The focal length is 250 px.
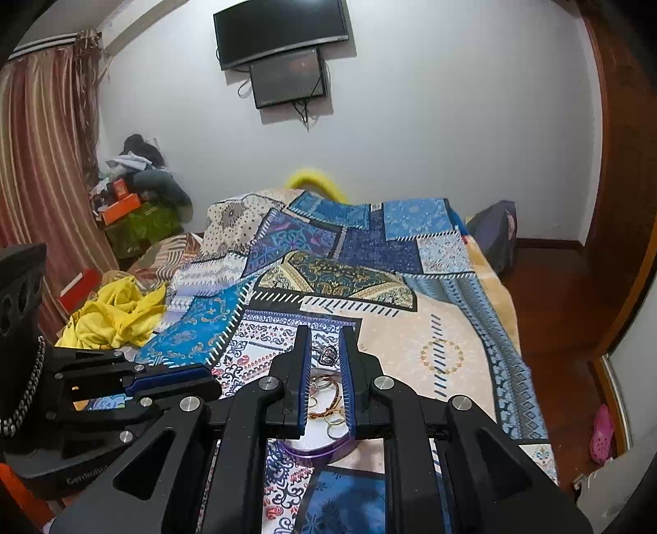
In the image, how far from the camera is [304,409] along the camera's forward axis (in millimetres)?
72

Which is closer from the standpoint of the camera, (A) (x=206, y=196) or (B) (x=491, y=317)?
(B) (x=491, y=317)

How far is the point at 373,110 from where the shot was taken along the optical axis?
3.635 feet

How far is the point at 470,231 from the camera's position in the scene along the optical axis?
1233mm

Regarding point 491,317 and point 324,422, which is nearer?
point 324,422

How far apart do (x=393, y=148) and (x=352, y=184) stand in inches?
12.54

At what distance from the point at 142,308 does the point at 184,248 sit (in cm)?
50.9

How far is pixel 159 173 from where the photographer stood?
136.1 centimetres

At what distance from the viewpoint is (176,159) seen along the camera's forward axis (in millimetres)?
1445

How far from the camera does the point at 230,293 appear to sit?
1.258 feet

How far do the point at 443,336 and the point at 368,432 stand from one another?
0.858 feet

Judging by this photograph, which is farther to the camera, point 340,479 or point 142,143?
point 142,143

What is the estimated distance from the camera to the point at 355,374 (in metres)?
0.08

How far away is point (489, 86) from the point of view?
0.85 metres

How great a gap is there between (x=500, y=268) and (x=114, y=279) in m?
1.84

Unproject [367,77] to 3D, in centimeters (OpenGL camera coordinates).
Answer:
(24.4, 99.9, -100.5)

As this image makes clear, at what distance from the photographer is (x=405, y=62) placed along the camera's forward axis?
91.0cm

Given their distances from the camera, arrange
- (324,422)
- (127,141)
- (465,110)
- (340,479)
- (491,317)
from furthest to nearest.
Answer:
(127,141) > (465,110) > (491,317) > (324,422) > (340,479)

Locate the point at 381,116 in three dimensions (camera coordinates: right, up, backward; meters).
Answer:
(0.321, 0.808, -1.121)

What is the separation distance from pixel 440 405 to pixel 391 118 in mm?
1387

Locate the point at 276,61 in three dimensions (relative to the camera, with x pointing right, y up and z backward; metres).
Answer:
(-0.225, 1.081, -0.961)

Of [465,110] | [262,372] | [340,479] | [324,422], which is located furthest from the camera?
[465,110]

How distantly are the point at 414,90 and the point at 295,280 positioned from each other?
124.1cm
